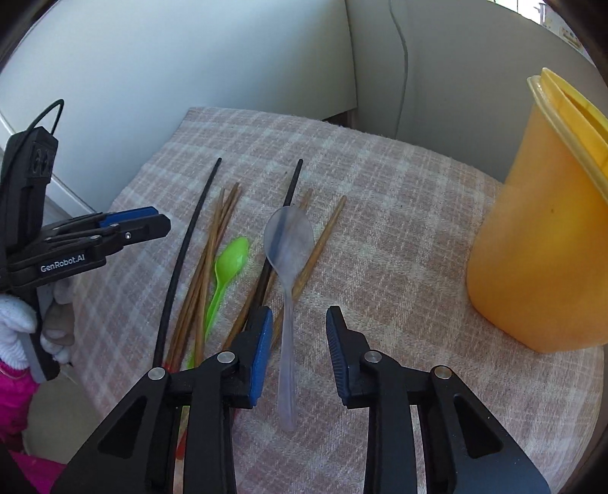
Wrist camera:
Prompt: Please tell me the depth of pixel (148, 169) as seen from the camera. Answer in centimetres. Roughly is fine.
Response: Close to 27 cm.

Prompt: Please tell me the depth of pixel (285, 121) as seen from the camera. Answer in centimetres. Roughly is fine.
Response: Close to 25 cm.

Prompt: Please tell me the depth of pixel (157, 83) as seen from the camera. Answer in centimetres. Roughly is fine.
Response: Close to 24 cm.

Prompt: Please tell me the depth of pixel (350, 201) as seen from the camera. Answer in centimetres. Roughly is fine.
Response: Close to 18 cm.

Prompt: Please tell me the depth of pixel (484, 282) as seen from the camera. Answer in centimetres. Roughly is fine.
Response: Close to 11 cm.

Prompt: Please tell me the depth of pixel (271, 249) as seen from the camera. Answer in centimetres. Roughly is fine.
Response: Close to 17 cm.

